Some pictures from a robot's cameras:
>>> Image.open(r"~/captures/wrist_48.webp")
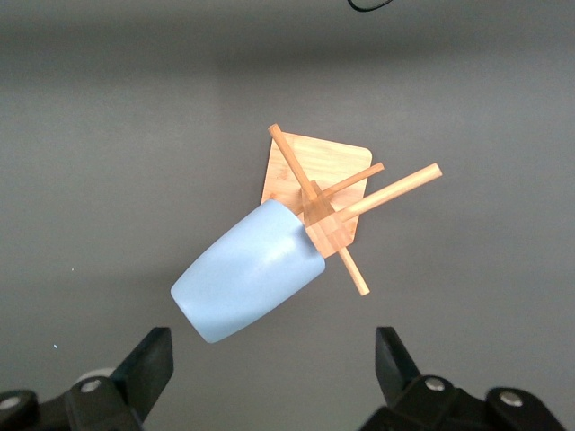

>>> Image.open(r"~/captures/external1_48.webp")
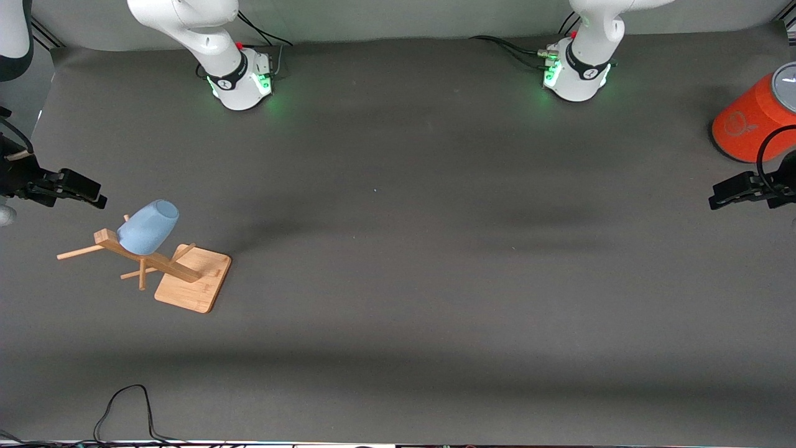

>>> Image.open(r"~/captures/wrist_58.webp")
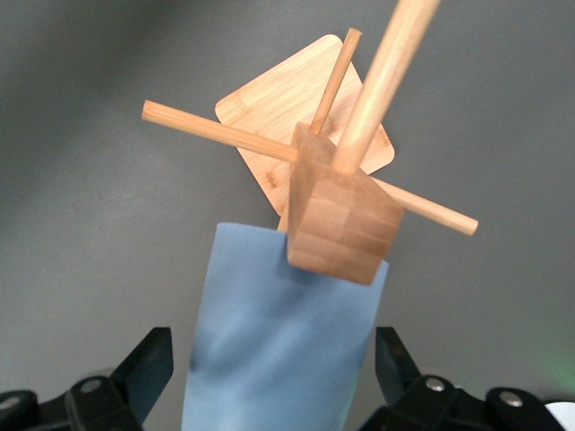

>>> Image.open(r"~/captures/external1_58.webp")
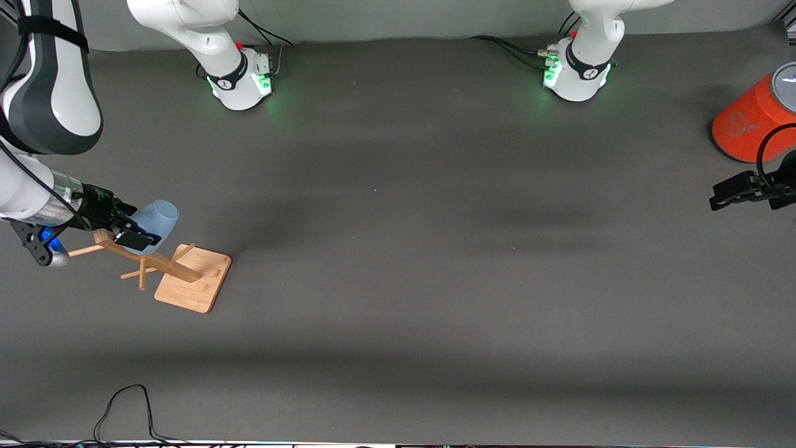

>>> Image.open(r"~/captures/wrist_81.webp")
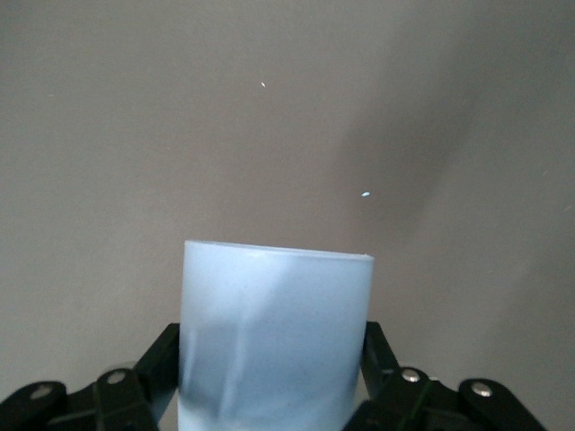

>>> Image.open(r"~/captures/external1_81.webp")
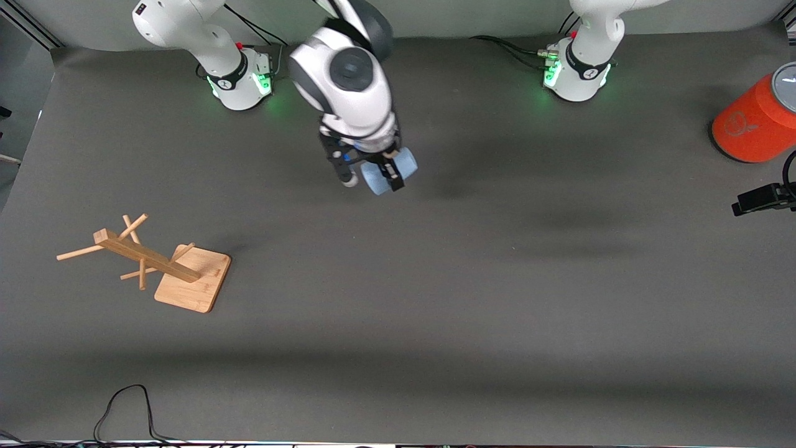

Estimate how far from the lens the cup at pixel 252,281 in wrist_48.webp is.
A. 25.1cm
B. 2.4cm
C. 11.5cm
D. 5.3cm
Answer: A
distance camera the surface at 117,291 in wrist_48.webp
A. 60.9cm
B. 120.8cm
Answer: A
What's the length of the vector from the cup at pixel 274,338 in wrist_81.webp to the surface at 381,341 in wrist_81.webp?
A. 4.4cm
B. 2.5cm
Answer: A
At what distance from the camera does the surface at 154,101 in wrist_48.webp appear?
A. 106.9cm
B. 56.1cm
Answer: B
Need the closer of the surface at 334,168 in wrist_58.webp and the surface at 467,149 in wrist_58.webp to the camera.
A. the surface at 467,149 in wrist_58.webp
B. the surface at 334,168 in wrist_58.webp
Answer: B
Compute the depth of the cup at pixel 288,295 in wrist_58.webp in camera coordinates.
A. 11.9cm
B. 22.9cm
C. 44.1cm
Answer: A
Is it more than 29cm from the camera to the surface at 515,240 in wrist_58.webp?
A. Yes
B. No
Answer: A
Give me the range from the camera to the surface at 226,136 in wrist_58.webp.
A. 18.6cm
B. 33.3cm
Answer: A
